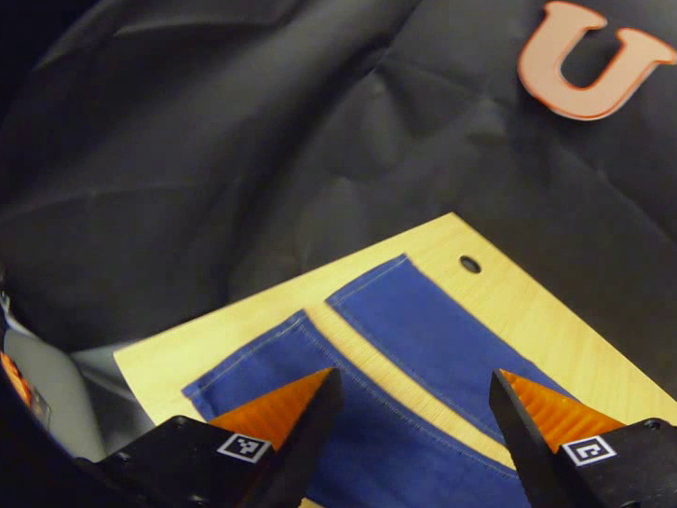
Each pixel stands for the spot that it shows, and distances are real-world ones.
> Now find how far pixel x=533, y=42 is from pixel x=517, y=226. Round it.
The distance is about 52 cm.
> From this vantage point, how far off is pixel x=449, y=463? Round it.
Its depth is about 27 cm.
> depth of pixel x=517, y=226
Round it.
Close to 63 cm.
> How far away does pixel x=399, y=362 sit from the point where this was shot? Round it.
Around 39 cm.
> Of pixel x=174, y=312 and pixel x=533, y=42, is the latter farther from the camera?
no
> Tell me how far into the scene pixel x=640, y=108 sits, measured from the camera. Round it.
27 cm from the camera.
